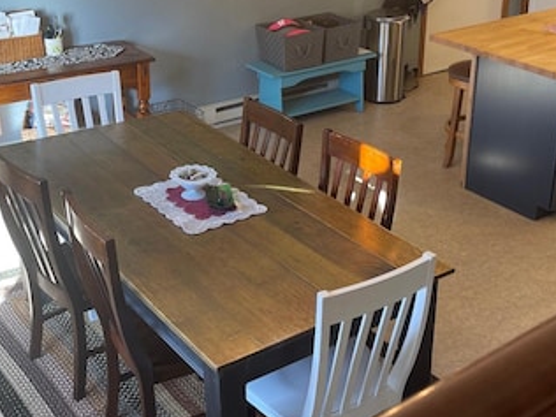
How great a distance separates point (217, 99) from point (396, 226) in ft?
5.99

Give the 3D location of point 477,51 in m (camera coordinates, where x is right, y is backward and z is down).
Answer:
(1.05, -4.31, -0.83)

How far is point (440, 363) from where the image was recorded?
3.36 meters

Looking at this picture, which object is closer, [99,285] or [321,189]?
[99,285]

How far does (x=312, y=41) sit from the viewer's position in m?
5.45

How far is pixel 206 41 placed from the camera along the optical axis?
5.44 m

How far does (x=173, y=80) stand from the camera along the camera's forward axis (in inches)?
213

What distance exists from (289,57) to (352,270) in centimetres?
310

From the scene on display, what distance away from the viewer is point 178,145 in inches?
137

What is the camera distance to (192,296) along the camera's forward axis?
244 cm

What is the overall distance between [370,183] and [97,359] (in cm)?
138

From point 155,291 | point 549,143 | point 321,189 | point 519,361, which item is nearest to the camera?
point 519,361

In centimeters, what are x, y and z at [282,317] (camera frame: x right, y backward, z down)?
(1, -233, 30)

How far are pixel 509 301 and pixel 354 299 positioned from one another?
6.29 ft

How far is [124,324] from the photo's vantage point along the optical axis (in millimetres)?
2529

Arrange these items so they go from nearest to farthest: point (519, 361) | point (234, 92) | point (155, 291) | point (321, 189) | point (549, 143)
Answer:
point (519, 361)
point (155, 291)
point (321, 189)
point (549, 143)
point (234, 92)

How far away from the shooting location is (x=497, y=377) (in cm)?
53

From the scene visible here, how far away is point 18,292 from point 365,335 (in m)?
2.20

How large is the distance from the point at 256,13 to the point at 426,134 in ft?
4.66

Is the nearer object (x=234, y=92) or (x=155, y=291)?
(x=155, y=291)

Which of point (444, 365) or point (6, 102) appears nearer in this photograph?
point (444, 365)

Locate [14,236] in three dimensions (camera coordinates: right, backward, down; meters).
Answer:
(-0.96, -3.13, 0.10)

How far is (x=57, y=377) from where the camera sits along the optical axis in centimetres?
336
